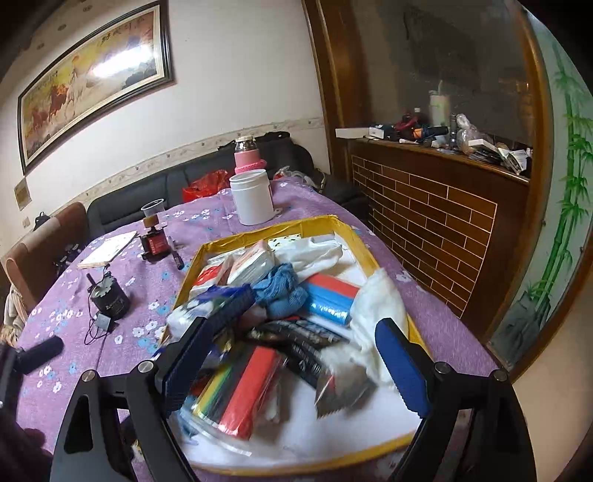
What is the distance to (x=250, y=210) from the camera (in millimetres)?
465

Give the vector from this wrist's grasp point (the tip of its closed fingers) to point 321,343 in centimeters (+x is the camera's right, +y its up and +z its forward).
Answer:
(2.0, -2.9, 3.4)

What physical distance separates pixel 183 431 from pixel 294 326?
14.3 cm

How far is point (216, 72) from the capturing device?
1264mm

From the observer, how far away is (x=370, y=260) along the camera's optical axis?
0.251 m

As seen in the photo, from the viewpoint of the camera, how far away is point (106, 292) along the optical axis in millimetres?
264

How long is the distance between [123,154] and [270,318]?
1966 mm

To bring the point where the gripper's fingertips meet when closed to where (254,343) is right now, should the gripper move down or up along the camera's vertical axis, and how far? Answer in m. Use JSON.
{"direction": "down", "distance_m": 0.039}

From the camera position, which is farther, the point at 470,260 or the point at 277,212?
the point at 470,260

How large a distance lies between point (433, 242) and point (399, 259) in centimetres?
26.6

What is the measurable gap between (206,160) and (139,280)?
1.357 metres

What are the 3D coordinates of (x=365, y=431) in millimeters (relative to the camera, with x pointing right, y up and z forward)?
(56, -134, 130)

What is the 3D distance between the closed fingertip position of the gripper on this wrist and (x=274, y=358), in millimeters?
64

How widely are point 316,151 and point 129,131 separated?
1.612 metres

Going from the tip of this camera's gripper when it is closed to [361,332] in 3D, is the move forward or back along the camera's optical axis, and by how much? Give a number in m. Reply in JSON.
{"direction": "forward", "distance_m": 0.056}

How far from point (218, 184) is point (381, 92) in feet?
3.873

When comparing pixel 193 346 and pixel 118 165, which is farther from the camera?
pixel 118 165

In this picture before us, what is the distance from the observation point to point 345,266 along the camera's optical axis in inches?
11.96

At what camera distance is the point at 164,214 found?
69.4 cm

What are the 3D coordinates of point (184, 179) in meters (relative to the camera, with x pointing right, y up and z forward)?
(-0.755, 0.535, 1.398)

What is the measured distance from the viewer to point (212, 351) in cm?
15.9

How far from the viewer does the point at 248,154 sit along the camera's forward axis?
1.800ft

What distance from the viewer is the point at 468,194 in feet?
1.901

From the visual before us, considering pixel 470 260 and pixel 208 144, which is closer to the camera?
pixel 470 260

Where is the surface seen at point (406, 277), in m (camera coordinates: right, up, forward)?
(0.144, -0.027, 0.263)

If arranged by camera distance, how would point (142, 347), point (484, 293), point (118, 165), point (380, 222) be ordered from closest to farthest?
point (142, 347), point (484, 293), point (380, 222), point (118, 165)

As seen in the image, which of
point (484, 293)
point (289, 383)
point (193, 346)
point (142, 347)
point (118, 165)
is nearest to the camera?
point (193, 346)
